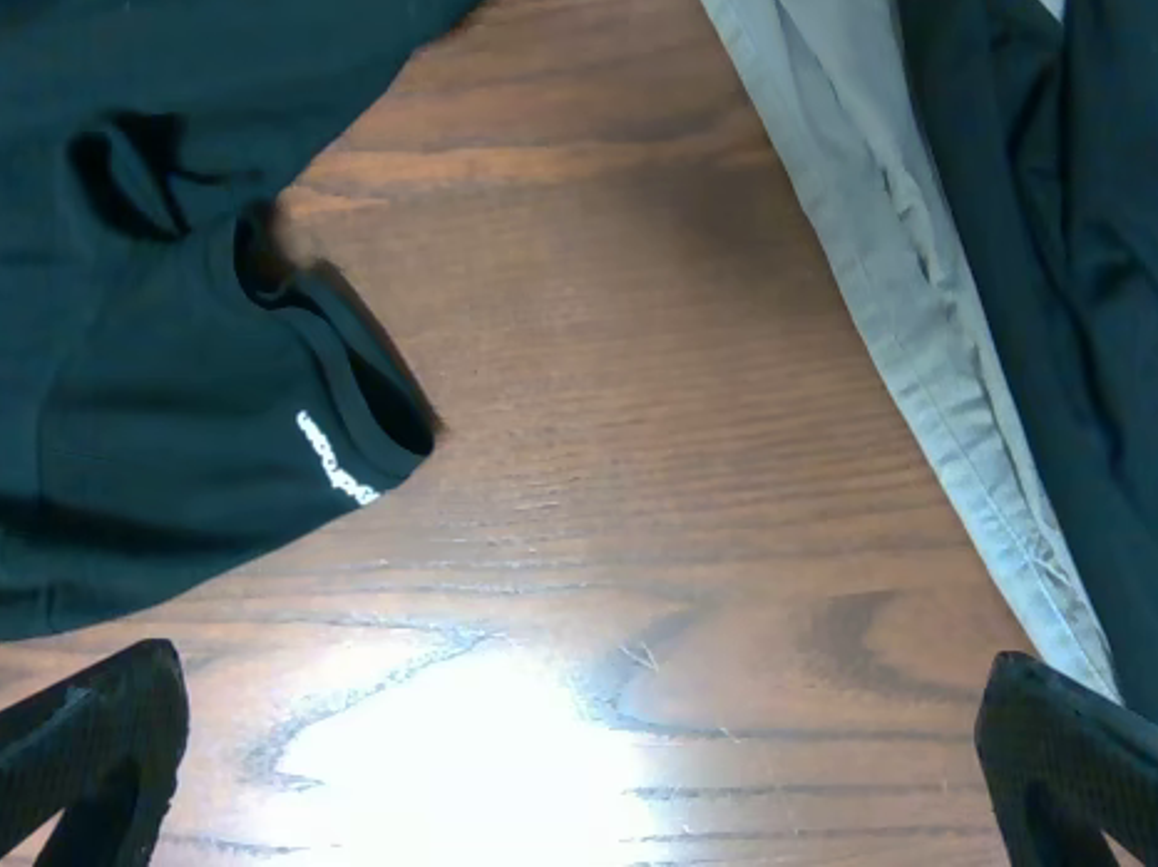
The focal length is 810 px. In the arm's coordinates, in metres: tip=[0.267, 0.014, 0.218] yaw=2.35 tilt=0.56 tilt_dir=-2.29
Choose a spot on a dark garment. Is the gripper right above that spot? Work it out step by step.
Dark garment: pixel (1104, 122)
Spot straight below the gripper: (608, 576)
Offset right in the picture ≈ 0.190 m
Offset up in the picture ≈ 0.175 m
Picture right, in the arm's axes = (cos(yaw), sin(yaw)) = (cos(2.35), sin(2.35)) = (-0.703, 0.711)
Picture up, in the arm's axes = (-sin(yaw), cos(yaw)) = (-0.711, -0.703)
Move = offset right × picture right + offset up × picture up = 0.190 × (-0.703, 0.711) + 0.175 × (-0.711, -0.703) = (-0.258, 0.012) m
Goal = tip + move = (0.267, 0.014) + (-0.258, 0.012) = (0.009, 0.026) m
Distance to move = √((-0.258)² + 0.012²) = 0.258 m
Lined up (within 0.02 m)? 0.258 ≥ 0.02, so no
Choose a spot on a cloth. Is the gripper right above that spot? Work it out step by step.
Cloth: pixel (806, 31)
Spot straight below the gripper: (608, 576)
Offset right in the picture ≈ 0.079 m
Offset up in the picture ≈ 0.220 m
Picture right, in the arm's axes = (cos(yaw), sin(yaw)) = (cos(2.35), sin(2.35)) = (-0.703, 0.711)
Picture up, in the arm's axes = (-sin(yaw), cos(yaw)) = (-0.711, -0.703)
Move = offset right × picture right + offset up × picture up = 0.079 × (-0.703, 0.711) + 0.220 × (-0.711, -0.703) = (-0.212, -0.098) m
Goal = tip + move = (0.267, 0.014) + (-0.212, -0.098) = (0.055, -0.084) m
Distance to move = √((-0.212)² + (-0.098)²) = 0.234 m
Lined up (within 0.02 m)? 0.234 ≥ 0.02, so no
